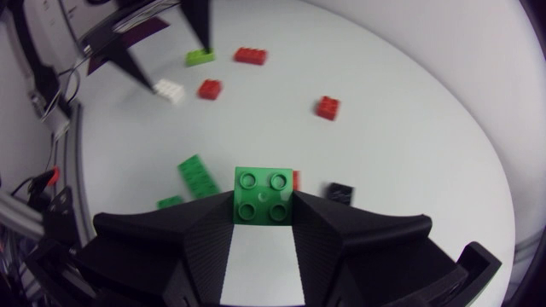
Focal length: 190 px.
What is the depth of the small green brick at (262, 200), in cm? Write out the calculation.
True size ≈ 3.2 cm
Edges: (261, 224), (264, 168)
Apparent size = √((264 − 261)² + (224 − 168)²) = 56 px
Depth = focal length × true size / apparent size = 190 × 3.2 / 56 = 10.9 cm
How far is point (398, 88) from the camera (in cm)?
35.6
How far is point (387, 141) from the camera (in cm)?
27.9
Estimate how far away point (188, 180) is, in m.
0.22
